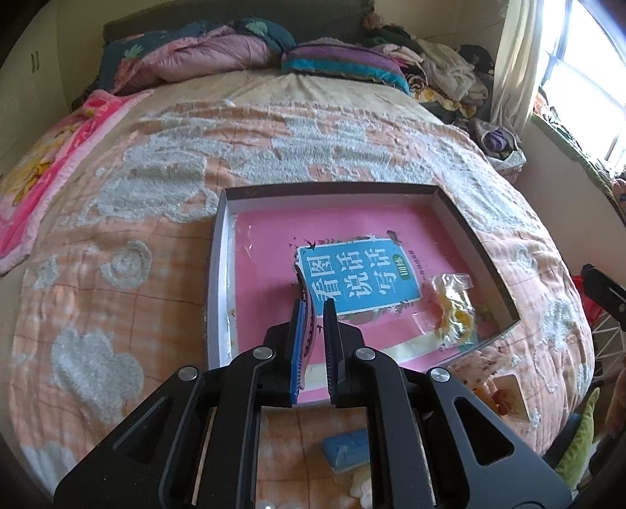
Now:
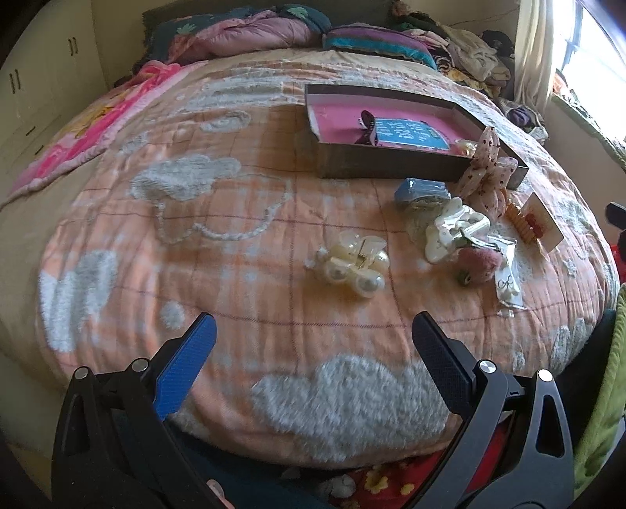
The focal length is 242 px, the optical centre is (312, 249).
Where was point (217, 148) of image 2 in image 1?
[117, 327]
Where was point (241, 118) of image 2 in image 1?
[142, 257]
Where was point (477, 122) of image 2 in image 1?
[465, 226]
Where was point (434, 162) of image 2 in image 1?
hidden
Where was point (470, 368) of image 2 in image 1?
on the gripper
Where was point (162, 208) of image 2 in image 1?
[88, 418]
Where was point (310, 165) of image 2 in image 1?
hidden
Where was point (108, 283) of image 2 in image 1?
out of view
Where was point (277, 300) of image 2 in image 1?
out of view
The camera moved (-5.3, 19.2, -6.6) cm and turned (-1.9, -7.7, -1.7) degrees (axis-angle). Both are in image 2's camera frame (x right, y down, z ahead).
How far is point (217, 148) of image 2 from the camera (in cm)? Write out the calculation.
Same point in image 1: (117, 327)
Lens distortion: too large to triangulate
Depth ≈ 26.6 cm
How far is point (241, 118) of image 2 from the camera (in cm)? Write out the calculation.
Same point in image 1: (142, 257)
Lens distortion: too large to triangulate
Depth ≈ 31.6 cm
